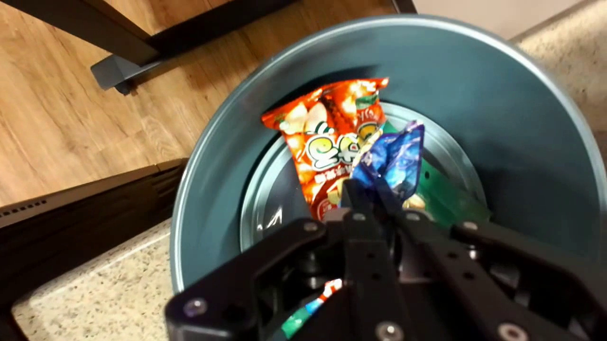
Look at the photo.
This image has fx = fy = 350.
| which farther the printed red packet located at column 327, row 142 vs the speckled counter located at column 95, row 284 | the speckled counter |
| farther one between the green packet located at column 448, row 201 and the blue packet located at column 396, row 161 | the green packet |
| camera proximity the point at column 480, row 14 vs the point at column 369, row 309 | the point at column 369, row 309 |
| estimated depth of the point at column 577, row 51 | 37cm |
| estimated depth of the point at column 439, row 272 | 10cm |
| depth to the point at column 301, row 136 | 26cm |
